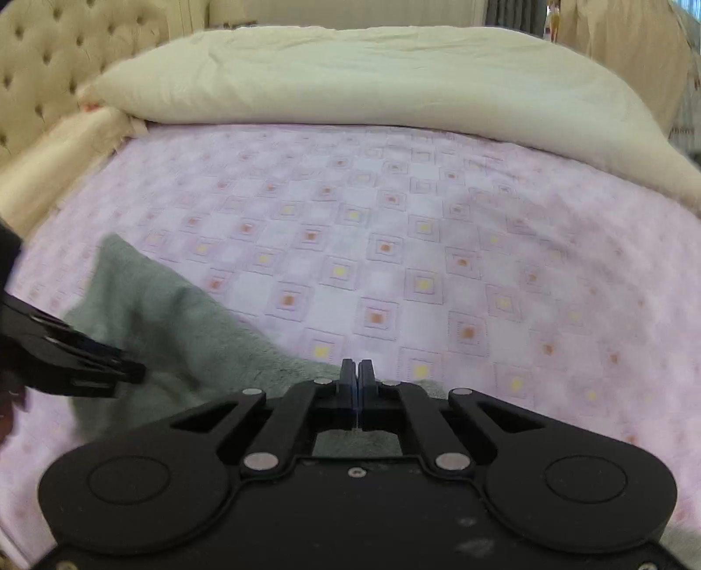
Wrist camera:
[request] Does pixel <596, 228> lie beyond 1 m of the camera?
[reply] No
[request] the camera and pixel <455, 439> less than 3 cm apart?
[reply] No
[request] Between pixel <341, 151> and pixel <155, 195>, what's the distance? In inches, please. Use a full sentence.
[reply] The real-world distance between pixel <341, 151> and pixel <155, 195> is approximately 12.4 in.
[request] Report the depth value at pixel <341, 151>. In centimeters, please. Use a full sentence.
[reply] Measured from the camera, pixel <341, 151> is 48.2 cm away.
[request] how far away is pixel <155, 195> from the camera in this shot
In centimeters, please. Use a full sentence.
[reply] The camera sees pixel <155, 195> at a depth of 44.0 cm.
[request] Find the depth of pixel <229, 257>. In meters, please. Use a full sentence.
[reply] The estimated depth of pixel <229, 257> from the camera is 0.337 m.
